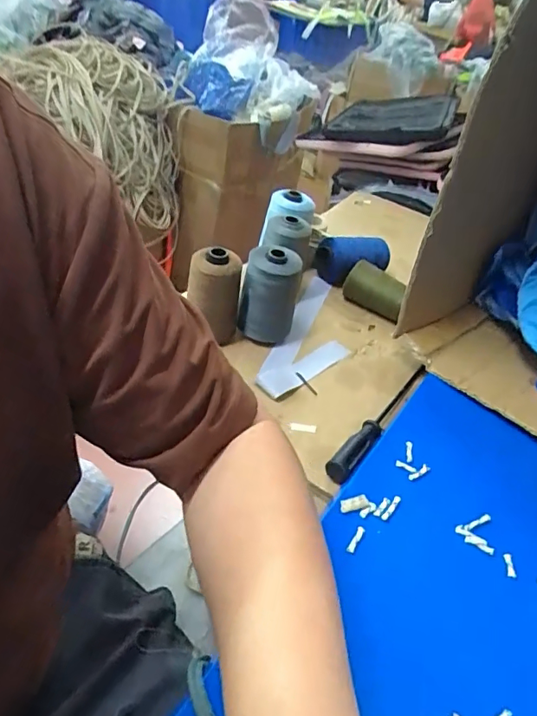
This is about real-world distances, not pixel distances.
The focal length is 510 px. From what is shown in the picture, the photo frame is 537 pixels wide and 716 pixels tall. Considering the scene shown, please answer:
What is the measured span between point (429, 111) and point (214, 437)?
1.173 m

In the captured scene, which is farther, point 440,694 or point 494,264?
point 494,264

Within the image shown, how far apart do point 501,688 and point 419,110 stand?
120.6 cm

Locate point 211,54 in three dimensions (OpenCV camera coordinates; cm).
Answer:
(-17.5, -93.9, 156.3)

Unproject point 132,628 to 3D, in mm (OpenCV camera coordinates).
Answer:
(-110, 217, 407)

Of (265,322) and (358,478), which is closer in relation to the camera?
(358,478)

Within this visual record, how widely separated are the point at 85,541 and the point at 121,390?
0.931 ft

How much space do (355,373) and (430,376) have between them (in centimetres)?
9.3

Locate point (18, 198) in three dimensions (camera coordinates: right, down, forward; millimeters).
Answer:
(-136, -87, 275)

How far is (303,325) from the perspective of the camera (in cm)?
69.2

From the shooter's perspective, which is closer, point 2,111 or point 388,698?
point 2,111

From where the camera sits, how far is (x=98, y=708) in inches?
14.59

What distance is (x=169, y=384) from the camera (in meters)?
0.275

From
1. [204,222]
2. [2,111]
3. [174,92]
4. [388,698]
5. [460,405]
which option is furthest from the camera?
[204,222]

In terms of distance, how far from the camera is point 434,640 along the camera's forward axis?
37.9cm

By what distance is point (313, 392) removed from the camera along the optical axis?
60.6 centimetres

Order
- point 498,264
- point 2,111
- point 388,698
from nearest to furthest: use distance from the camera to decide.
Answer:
point 2,111 → point 388,698 → point 498,264

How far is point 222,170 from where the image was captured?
1.539 meters

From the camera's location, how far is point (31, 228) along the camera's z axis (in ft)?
0.919

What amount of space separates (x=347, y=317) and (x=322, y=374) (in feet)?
0.453

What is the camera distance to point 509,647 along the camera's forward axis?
386mm

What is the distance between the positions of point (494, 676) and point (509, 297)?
0.500 m

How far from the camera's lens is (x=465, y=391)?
1.999 ft
